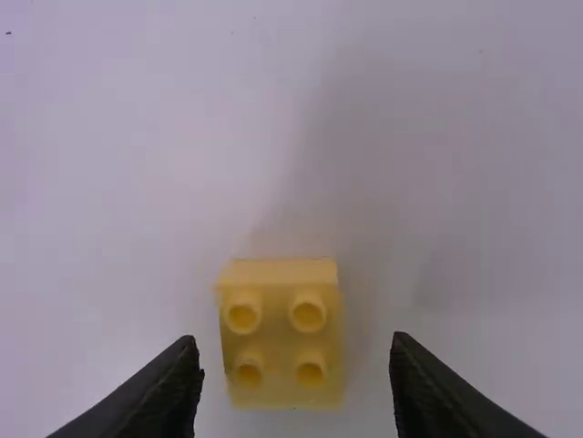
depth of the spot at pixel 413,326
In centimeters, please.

10.9 centimeters, roughly.

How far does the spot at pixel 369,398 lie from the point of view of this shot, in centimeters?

11.6 centimeters.

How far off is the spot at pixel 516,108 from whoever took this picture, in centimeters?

About 9.4 centimeters.

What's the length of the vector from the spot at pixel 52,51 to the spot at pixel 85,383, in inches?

I'd say 4.3 inches.

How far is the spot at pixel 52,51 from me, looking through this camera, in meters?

The camera is 0.102 meters from the spot at pixel 52,51.

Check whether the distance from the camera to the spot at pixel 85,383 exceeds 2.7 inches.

yes

